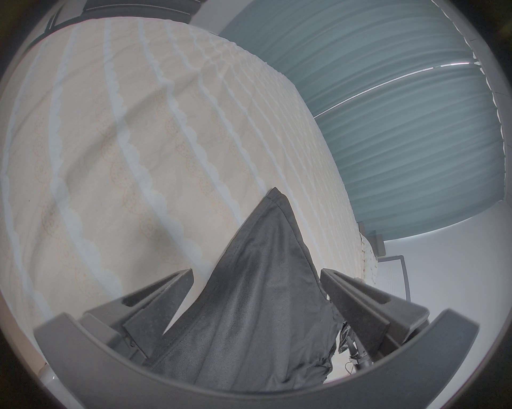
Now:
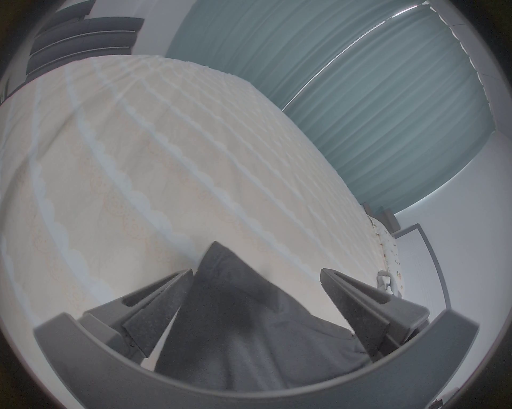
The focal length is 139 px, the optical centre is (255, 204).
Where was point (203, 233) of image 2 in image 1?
[270, 183]
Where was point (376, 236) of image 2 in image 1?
[361, 251]
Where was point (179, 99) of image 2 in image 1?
[254, 95]
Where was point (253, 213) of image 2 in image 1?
[290, 185]
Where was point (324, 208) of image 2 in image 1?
[327, 205]
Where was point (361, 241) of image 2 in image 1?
[347, 245]
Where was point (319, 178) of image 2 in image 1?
[329, 184]
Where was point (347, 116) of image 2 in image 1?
[367, 141]
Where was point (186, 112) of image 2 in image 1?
[260, 107]
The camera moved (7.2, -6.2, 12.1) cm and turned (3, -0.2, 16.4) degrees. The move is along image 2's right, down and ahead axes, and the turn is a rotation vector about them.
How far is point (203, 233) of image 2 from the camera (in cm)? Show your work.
Same point in image 1: (270, 183)
Lens distortion: small
Without the rotation = (270, 183) rotated by (-3, 0.2, -16.4) degrees = (265, 187)
Parallax in x = 265 − 203 = 62 px
Pixels from centre = 265 − 255 = 10 px
Depth = (focal length × move right − pixels from centre × move ahead) / parallax = (139 × 7.2 − 10 × 12.1) / 62 = (1000.8 − 121) / 62 = 879.8 / 62 = 14.2 cm
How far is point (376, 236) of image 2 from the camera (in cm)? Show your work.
Same point in image 1: (361, 251)
Lens distortion: too large to triangulate
Depth by eye ≈ 87.8 cm
